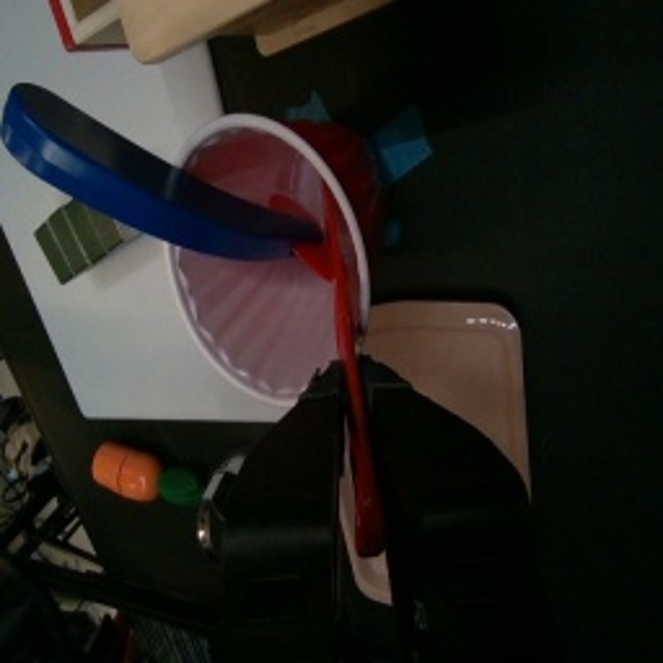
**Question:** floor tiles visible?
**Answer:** No

